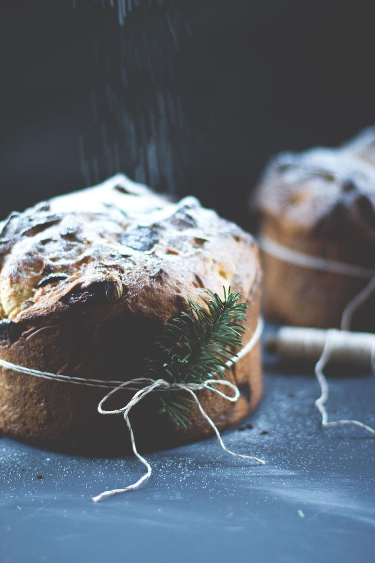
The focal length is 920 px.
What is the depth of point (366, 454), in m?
0.514
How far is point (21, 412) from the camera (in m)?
0.513
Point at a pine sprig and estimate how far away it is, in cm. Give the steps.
Location: (198, 347)
Edge pixels: (160, 411), (230, 292)
Span in the image = √((230 − 160)² + (411 − 292)²) = 138 px
Physical span ≈ 7.5 cm
Distance = focal length × physical span / span in the image = 920 × 7.5 / 138 = 50.0 cm
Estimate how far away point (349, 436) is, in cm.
53.6
